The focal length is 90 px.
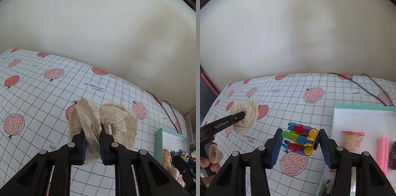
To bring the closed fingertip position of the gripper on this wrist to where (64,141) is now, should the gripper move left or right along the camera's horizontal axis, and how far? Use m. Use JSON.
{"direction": "left", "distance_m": 0.063}

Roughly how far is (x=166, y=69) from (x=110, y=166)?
442 millimetres

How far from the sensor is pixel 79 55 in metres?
0.419

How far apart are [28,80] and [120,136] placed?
32.1 centimetres

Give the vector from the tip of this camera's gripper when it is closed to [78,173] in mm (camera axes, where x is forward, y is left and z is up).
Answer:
(13, 29, -111)

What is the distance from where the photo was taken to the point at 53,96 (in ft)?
0.783

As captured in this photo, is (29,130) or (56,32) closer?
(29,130)

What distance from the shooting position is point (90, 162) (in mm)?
95

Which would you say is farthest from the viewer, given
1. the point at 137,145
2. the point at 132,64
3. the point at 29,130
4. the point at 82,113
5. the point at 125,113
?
the point at 132,64

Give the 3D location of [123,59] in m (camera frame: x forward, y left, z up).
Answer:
(0.382, -0.116, 0.172)

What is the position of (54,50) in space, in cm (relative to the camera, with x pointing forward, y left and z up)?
(42.3, 23.5, 26.8)

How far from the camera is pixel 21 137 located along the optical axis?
145 millimetres

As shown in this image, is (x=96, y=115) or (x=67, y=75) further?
(x=67, y=75)

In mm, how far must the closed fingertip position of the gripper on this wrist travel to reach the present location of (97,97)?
156

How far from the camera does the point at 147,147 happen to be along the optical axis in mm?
215

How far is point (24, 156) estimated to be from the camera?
0.123 m

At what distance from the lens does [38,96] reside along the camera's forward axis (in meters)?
0.225

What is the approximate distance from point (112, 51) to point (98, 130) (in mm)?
371

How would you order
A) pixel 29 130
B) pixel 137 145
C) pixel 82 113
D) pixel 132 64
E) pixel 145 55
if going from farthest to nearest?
pixel 132 64
pixel 145 55
pixel 137 145
pixel 29 130
pixel 82 113

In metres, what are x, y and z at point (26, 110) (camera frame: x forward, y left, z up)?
(0.189, 0.189, -0.030)

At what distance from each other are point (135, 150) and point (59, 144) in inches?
7.58

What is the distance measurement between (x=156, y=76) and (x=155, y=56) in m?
0.099

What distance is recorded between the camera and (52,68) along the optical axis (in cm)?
31.1

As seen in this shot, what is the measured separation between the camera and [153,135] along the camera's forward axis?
0.245 m

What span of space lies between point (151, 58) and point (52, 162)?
0.448 metres

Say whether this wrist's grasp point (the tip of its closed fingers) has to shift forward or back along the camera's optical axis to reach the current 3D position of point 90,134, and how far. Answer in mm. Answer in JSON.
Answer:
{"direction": "back", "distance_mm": 38}

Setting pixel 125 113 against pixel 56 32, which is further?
pixel 56 32
